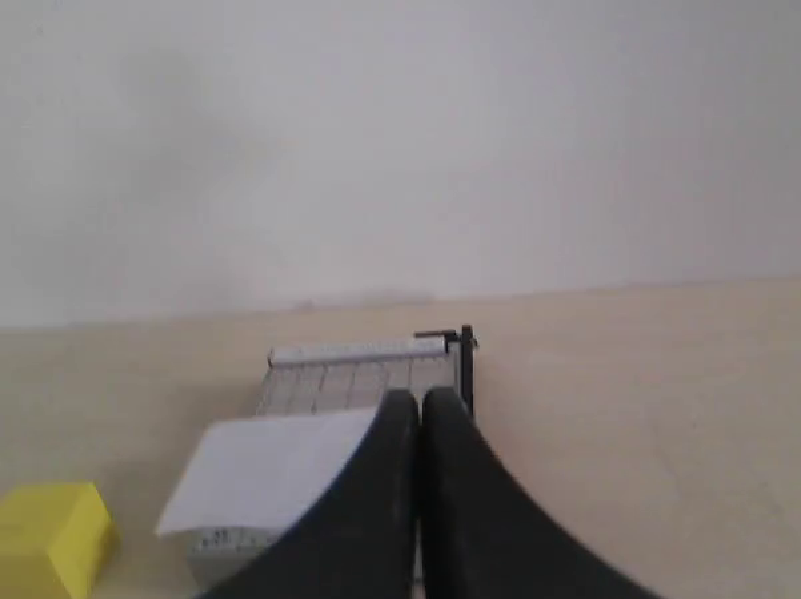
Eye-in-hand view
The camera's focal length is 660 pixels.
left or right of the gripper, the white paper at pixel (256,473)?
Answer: Left.
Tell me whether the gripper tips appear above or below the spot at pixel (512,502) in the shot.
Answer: Above.
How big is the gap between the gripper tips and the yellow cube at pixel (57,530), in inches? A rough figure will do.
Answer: 16 inches.
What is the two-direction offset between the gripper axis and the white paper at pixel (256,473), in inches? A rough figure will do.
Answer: 5 inches left / 10 inches down.
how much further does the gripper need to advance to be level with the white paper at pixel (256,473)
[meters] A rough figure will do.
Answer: 0.30 meters.
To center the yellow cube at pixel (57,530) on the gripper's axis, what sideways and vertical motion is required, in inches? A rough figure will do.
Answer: 9 inches left / 10 inches down.
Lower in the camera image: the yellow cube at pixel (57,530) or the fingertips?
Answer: The yellow cube at pixel (57,530).
